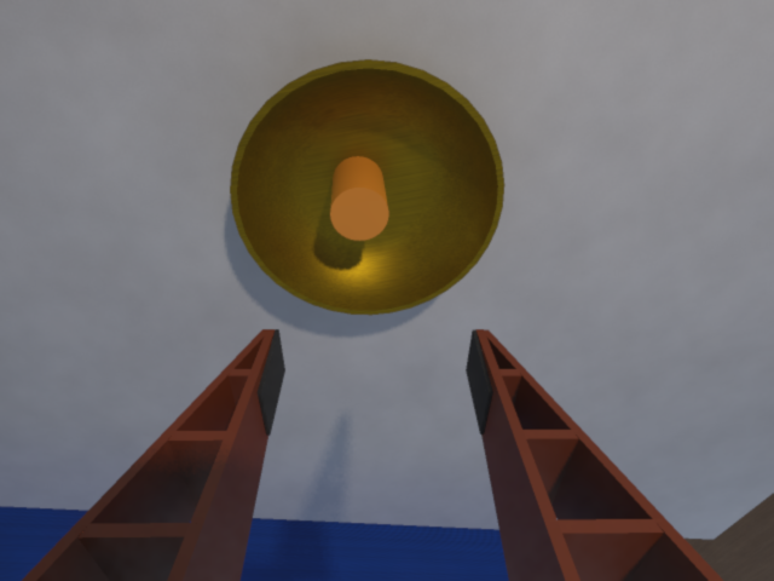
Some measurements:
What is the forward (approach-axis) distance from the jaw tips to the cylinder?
8.0 centimetres
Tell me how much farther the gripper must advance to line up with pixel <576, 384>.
13.3 centimetres
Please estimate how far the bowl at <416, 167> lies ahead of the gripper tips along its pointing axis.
11.9 centimetres
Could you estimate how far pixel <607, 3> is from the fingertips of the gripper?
18.0 centimetres
